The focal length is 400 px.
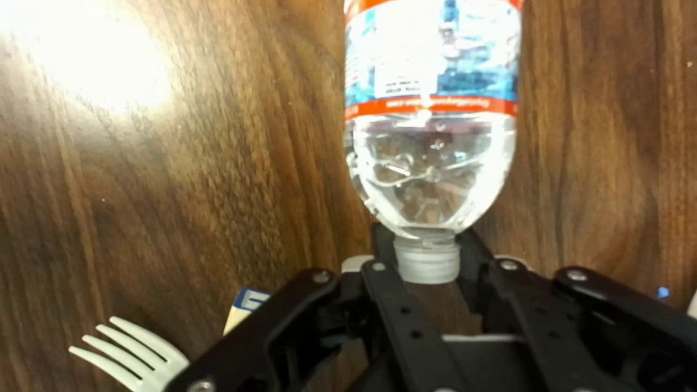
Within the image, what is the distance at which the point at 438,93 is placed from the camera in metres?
0.125

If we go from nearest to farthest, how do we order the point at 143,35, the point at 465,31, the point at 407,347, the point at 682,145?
the point at 407,347, the point at 465,31, the point at 143,35, the point at 682,145

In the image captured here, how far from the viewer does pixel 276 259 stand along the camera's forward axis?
17.9 centimetres

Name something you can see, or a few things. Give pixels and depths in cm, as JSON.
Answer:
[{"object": "white cap", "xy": [428, 264], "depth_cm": 14.4}, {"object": "pale fork", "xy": [136, 356], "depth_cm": 17.0}]

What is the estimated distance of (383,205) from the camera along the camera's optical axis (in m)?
0.143

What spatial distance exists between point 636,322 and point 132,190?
0.179 meters

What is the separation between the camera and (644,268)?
0.706 ft

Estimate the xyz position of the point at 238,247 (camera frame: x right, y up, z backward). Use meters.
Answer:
(-0.049, -0.022, -0.176)

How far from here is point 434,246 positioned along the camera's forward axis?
144 millimetres

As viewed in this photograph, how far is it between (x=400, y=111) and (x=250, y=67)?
7.5 cm

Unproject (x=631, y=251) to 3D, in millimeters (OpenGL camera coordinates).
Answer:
(149, -28, -213)

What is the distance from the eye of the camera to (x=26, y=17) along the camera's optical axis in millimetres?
152

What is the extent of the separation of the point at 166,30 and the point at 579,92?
0.625 ft

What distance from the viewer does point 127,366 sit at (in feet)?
0.548

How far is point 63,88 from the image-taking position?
0.516 feet

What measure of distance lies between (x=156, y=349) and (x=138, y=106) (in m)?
0.101

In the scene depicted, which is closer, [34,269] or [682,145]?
[34,269]

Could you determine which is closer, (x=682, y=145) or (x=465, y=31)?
(x=465, y=31)
